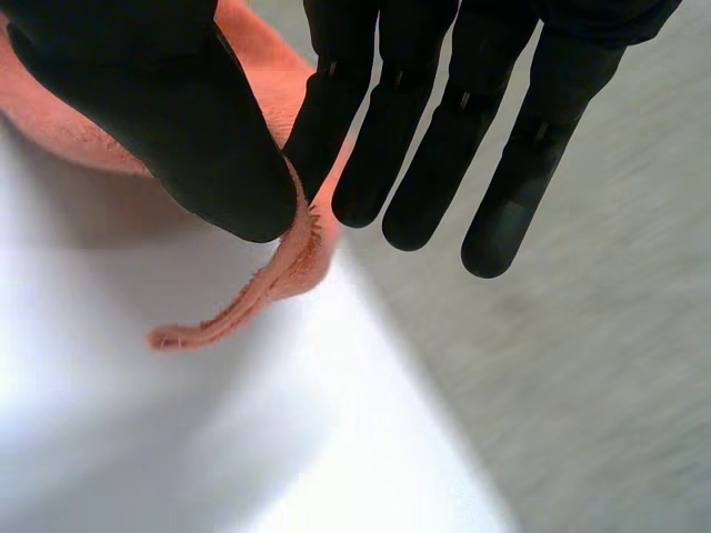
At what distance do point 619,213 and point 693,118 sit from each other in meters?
0.127

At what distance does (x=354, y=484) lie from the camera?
34.0 centimetres

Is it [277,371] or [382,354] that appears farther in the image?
[382,354]

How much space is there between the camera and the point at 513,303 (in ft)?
1.857

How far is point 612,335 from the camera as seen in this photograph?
1.698 feet

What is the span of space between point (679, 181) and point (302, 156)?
532 mm

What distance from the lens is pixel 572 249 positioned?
0.538 m

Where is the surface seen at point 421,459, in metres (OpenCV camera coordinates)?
(0.073, 0.205, 0.454)

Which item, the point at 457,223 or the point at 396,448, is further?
the point at 457,223

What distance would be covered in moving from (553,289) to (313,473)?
0.384 metres

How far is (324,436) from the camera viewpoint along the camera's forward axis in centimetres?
34.6

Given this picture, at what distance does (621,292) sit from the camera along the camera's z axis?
0.514 metres

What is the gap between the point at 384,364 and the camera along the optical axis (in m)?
0.521

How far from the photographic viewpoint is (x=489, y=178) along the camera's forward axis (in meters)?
0.582

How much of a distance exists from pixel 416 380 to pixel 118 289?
405 mm

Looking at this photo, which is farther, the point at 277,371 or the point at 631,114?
the point at 631,114

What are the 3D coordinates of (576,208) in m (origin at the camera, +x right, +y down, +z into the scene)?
(0.277, -0.067, 0.537)
